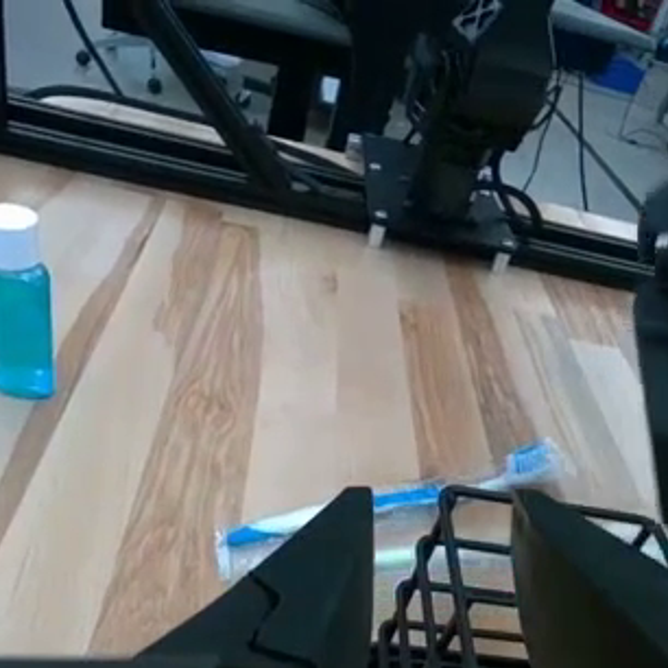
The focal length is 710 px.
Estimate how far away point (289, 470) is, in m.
0.345
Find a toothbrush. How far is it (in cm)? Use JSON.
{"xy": [533, 461], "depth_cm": 37.6}
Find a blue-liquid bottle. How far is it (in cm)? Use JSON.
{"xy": [14, 276], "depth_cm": 29.9}
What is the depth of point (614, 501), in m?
0.390
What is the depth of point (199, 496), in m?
0.318
